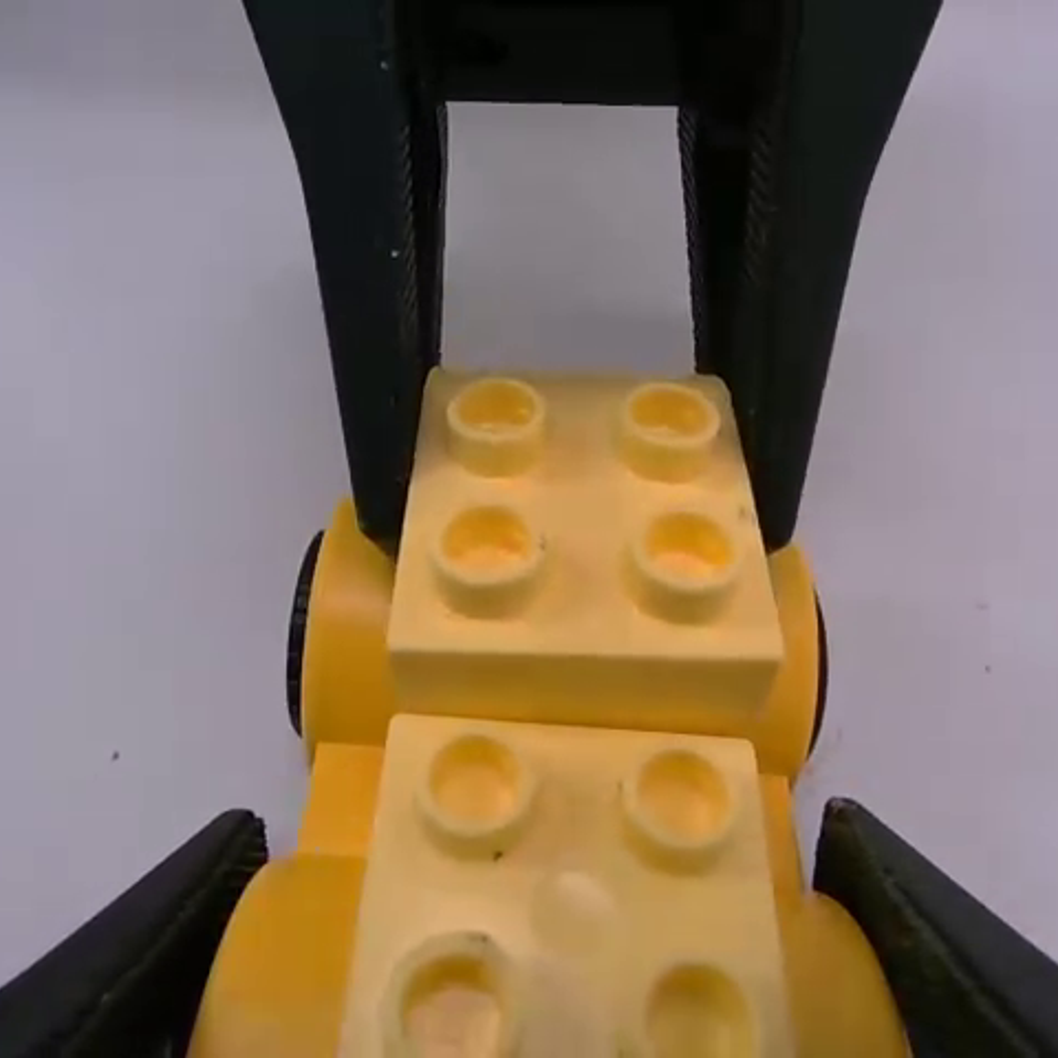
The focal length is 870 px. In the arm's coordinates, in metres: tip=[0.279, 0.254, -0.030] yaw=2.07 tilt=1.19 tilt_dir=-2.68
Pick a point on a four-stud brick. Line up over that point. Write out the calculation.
Four-stud brick: pixel (585, 633)
Spot straight below the gripper: (535, 856)
Offset right in the picture ≈ 0.002 m
Offset up in the picture ≈ 0.006 m
Picture right, in the arm's axes = (cos(yaw), sin(yaw)) = (cos(2.07), sin(2.07)) = (-0.479, 0.878)
Picture up, in the arm's axes = (-sin(yaw), cos(yaw)) = (-0.878, -0.479)
Move = offset right · picture right + offset up · picture up = 0.002 · (-0.479, 0.878) + 0.006 · (-0.878, -0.479) = (-0.006, -0.001) m
New position = tip + move = (0.279, 0.254) + (-0.006, -0.001) = (0.273, 0.253) m
Distance to move = √((-0.006)² + (-0.001)²) = 0.006 m
Lined up before moving (within 0.02 m)? 0.006 < 0.02, so yes
